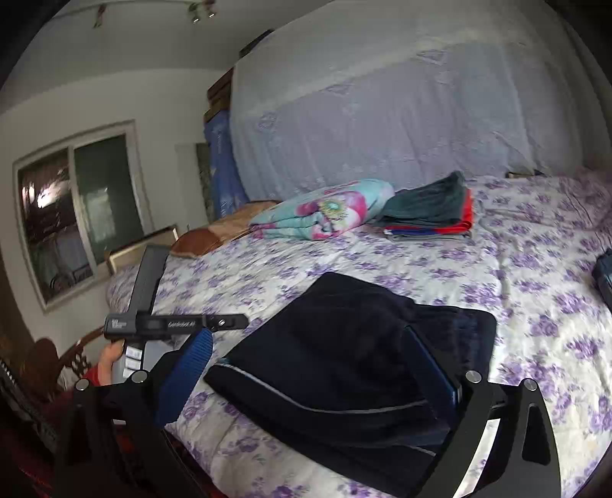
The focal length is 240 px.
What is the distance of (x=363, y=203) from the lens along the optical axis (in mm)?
725

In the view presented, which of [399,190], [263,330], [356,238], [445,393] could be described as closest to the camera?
[445,393]

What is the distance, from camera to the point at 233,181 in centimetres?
154.3

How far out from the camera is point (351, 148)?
2.991 ft

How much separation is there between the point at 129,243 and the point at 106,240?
0.252 m

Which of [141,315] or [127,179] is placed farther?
[127,179]

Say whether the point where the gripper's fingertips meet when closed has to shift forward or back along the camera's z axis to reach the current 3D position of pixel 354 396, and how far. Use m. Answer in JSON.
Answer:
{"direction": "forward", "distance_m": 0.030}

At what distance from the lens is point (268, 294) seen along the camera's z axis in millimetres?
418

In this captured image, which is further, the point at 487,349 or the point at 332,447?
the point at 487,349

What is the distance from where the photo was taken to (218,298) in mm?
437

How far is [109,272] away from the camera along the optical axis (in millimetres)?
1253

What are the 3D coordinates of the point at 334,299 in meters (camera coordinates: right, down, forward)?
(0.029, 0.043, 0.260)

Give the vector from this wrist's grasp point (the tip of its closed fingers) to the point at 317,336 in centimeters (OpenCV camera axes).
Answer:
(0.8, 3.9, 9.9)

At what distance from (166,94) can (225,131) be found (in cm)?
75.4

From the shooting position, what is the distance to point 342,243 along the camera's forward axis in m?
0.602

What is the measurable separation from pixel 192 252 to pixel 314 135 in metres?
0.739

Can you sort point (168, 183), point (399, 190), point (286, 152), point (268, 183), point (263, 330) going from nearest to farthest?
1. point (263, 330)
2. point (399, 190)
3. point (286, 152)
4. point (268, 183)
5. point (168, 183)

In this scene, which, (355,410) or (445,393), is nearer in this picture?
(445,393)

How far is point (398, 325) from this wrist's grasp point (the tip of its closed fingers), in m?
0.095

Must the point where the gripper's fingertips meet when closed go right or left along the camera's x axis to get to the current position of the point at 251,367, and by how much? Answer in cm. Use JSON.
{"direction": "left", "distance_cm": 5.6}

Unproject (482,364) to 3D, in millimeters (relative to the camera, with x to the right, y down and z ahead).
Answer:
(154, 90, 150)

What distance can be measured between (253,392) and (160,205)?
6.021ft

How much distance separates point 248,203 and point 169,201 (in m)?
0.878

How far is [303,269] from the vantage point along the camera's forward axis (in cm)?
49.3

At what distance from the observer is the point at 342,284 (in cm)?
29.1

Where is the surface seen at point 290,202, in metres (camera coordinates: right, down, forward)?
(-0.069, -0.235, 0.916)

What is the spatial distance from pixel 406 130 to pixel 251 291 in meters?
0.793
